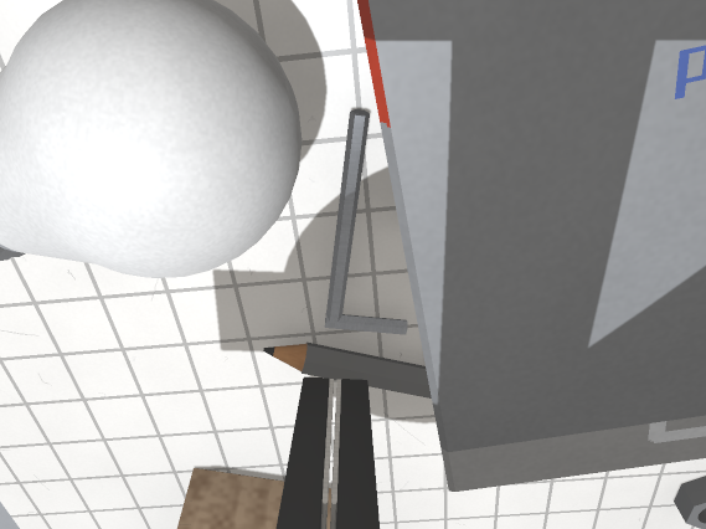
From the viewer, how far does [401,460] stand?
0.177m

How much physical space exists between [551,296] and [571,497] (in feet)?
0.536

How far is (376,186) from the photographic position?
12.6cm

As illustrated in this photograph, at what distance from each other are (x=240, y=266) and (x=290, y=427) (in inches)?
2.33

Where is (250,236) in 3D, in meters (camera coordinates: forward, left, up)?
(0.090, 0.017, 0.005)

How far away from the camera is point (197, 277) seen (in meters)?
0.139

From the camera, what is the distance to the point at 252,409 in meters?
0.164

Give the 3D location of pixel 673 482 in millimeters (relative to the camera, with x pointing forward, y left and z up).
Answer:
(184, -107, -73)

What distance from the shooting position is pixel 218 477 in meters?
0.176

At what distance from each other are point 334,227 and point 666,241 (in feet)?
0.286

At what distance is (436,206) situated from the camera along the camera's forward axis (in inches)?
1.94

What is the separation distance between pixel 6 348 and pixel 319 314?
0.087 m

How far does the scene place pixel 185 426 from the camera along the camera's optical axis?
0.167m

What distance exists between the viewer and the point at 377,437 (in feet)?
0.561
